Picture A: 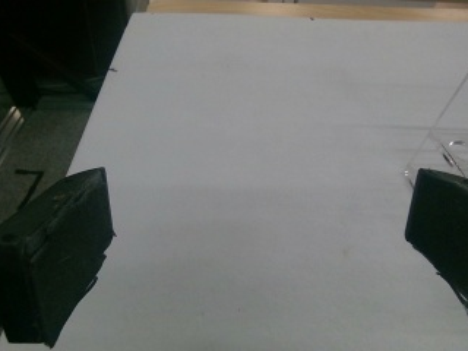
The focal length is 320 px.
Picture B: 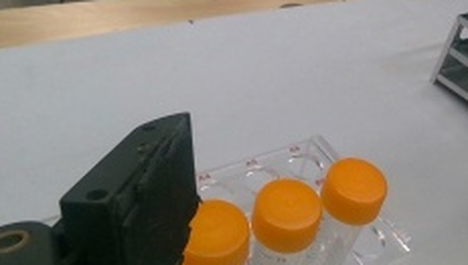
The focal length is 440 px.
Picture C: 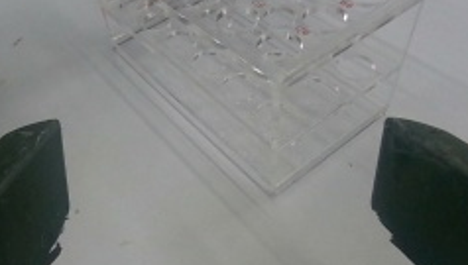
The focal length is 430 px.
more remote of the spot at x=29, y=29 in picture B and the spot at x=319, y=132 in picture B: The spot at x=29, y=29 in picture B
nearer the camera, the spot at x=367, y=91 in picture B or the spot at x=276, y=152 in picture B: The spot at x=276, y=152 in picture B
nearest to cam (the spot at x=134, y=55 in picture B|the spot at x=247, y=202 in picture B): The spot at x=247, y=202 in picture B
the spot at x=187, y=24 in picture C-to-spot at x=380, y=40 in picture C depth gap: 87 mm
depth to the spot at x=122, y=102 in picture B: 348 mm
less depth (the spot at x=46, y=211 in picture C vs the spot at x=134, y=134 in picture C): The spot at x=46, y=211 in picture C
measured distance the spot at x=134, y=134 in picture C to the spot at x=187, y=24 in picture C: 74 mm
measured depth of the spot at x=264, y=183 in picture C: 205 mm
